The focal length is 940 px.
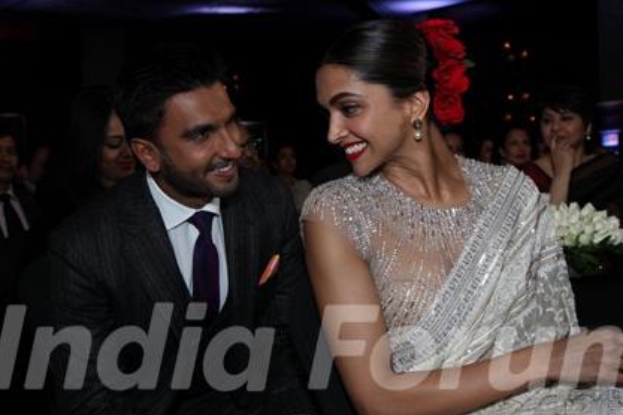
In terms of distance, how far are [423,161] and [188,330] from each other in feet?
2.41

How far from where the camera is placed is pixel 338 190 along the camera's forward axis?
1.97 m

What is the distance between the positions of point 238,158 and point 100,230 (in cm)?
39

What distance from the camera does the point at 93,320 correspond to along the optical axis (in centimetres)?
226

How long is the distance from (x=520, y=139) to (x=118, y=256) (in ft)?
21.0

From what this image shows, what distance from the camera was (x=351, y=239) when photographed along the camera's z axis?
187cm

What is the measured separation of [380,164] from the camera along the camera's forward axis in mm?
2019

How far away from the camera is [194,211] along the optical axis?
2443mm

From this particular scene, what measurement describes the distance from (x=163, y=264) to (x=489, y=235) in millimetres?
818

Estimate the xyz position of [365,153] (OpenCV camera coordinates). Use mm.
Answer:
(115, -116, 1995)

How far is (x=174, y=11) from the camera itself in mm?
15017

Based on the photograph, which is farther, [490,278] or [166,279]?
[166,279]

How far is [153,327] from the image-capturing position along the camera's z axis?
230cm

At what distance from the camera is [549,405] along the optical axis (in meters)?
1.80

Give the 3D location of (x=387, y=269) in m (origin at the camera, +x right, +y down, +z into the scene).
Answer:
(0.15, 0.13, 1.90)

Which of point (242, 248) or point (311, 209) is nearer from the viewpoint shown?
point (311, 209)

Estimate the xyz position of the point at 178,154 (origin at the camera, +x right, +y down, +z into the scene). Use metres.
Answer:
(-0.34, -0.13, 2.39)

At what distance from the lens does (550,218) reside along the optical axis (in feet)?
6.76

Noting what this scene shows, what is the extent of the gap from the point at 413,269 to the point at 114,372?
31.7 inches

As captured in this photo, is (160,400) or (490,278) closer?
(490,278)

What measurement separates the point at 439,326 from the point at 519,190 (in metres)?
0.40
